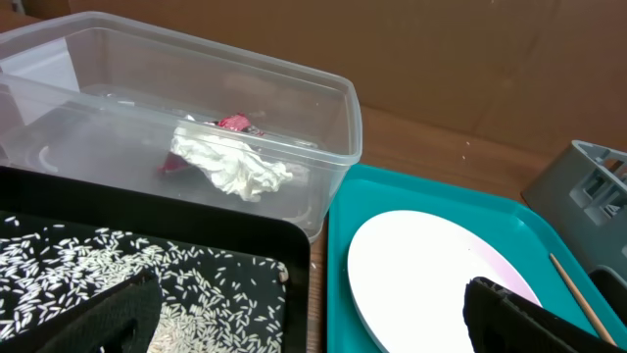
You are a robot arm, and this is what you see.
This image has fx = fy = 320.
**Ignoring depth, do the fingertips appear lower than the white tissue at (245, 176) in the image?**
yes

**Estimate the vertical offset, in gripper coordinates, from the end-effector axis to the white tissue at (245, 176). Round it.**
0.05 metres down

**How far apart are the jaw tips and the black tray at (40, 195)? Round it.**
0.26 metres

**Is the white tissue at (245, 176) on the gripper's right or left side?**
left

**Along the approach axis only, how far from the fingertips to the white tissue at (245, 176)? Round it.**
0.17 metres

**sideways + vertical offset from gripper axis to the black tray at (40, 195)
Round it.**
0.21 metres left, 0.05 metres down

